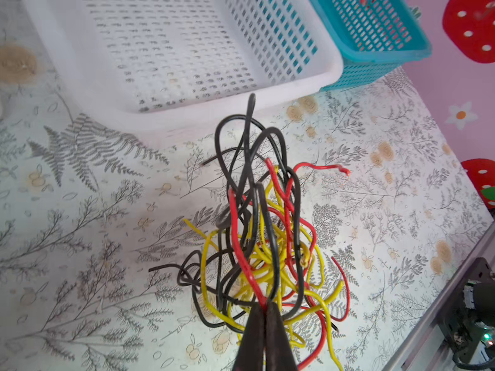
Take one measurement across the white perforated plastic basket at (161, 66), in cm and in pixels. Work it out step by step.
Real size ~ 24.5 cm
Opposite edges: (59, 73), (341, 73)
Size in the image = 341 - 59 = 282 px
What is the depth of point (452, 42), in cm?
50.3
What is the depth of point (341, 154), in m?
0.355
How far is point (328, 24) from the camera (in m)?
0.258
